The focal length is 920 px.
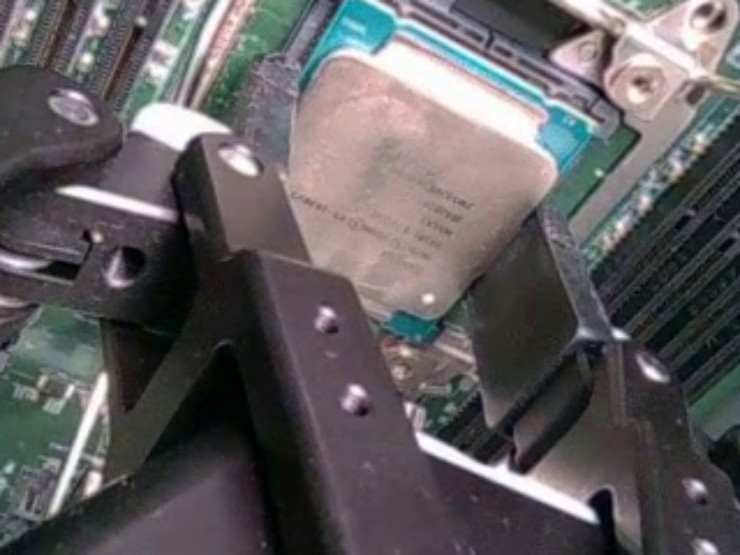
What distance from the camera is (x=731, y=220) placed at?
160mm

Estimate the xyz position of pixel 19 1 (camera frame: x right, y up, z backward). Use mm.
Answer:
(-51, 40, -130)

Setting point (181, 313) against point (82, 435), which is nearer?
point (181, 313)

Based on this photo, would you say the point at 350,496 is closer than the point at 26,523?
Yes

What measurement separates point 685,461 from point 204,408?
52 millimetres

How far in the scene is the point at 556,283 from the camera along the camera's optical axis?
13.5 cm

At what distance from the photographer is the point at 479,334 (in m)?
0.153

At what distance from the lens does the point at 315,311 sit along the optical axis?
0.271ft

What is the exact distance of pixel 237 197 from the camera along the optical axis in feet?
0.323

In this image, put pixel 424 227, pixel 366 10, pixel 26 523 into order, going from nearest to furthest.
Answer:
pixel 366 10
pixel 424 227
pixel 26 523

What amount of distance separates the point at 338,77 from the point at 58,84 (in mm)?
44

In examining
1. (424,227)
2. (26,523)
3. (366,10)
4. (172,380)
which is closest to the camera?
(172,380)

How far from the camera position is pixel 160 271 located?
0.347ft

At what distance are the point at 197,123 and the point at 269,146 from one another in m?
0.011

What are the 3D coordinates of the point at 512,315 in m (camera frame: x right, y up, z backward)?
(0.022, -0.006, -0.145)

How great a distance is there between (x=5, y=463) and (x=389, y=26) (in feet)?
0.443

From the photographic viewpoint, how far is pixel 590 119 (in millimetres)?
146

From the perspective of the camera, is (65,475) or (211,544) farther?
(65,475)

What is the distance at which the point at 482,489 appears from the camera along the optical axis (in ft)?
0.282

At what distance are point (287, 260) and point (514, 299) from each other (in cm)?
6.6

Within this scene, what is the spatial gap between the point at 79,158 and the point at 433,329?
9.1 cm

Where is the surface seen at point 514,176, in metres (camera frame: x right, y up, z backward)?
(0.023, 0.016, -0.146)

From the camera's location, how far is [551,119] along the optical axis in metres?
0.145
